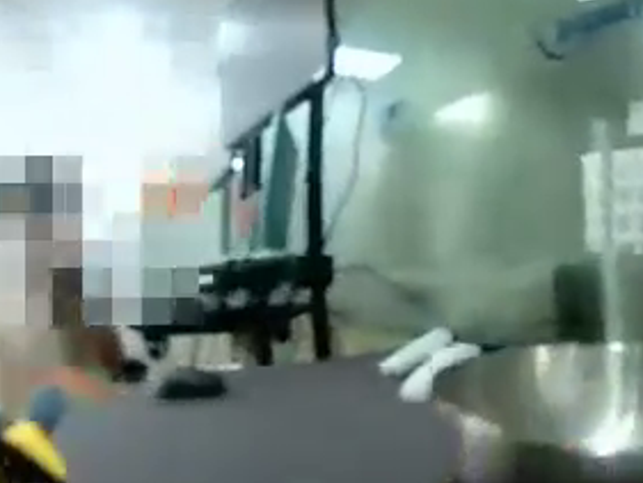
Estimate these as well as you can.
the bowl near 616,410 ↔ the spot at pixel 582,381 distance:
3 centimeters
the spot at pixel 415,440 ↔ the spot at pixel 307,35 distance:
61 centimeters
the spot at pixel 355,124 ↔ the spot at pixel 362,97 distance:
9 centimeters
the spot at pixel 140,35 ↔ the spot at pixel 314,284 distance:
265 centimeters
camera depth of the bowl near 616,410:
27 centimeters
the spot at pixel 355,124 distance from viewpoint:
143 centimeters
